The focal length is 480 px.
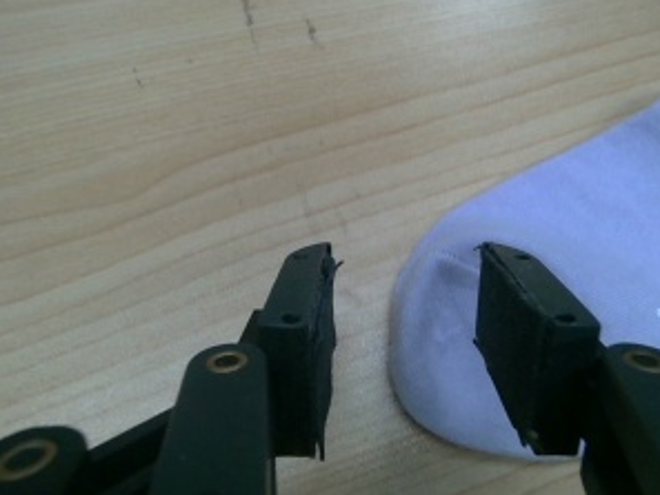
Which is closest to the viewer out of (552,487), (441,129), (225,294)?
(552,487)

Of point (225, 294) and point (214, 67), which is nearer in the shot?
point (225, 294)

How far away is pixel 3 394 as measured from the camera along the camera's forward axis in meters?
0.129

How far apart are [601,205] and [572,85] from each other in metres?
0.050

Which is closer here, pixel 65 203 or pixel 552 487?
pixel 552 487

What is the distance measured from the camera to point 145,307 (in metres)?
0.137

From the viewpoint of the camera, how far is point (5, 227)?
5.85 inches

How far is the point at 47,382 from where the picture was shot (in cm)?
13.0

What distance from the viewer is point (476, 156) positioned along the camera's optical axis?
0.508ft

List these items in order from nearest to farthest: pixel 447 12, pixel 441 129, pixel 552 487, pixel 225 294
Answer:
pixel 552 487 → pixel 225 294 → pixel 441 129 → pixel 447 12

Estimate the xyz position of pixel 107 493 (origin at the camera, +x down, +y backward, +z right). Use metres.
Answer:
(0.032, -0.063, -0.028)

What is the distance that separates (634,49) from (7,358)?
22.7cm

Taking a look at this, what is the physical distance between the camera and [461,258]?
120 millimetres

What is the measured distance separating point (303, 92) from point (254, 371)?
0.399 feet

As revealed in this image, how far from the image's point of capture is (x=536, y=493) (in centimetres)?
11.4

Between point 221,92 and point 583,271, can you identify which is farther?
point 221,92

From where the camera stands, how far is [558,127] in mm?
159

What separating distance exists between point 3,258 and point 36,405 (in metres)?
0.045

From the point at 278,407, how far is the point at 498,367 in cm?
4.2

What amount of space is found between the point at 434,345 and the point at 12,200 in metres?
0.133

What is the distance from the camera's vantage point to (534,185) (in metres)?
0.146

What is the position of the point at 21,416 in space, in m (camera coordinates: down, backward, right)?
(0.043, -0.127, -0.079)

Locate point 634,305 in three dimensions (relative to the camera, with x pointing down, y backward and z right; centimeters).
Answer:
(1.6, -12.7, 8.4)
